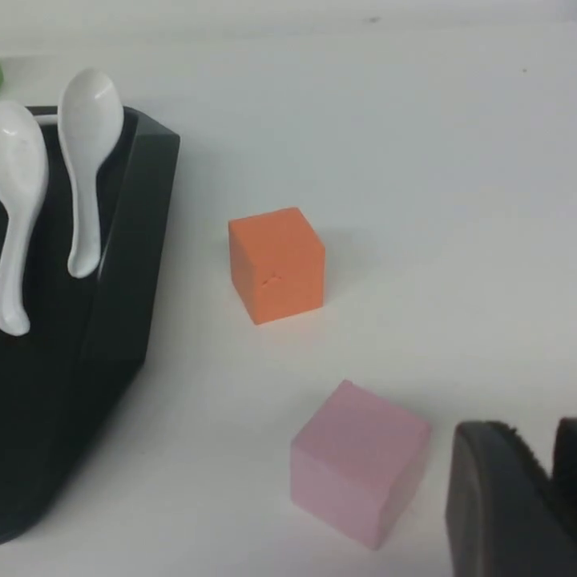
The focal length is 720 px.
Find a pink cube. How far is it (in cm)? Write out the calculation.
Pixel: (357, 460)
Endpoints: (321, 518), (393, 404)
Apparent size = √((393 − 321)² + (518 − 404)²) = 135 px
Real size ≈ 4.5 cm
Distance = focal length × real size ÷ apparent size = 720 × 4.5 ÷ 135 = 24.0 cm
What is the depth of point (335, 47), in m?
0.533
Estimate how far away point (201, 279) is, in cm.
34.6
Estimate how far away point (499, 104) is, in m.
0.453
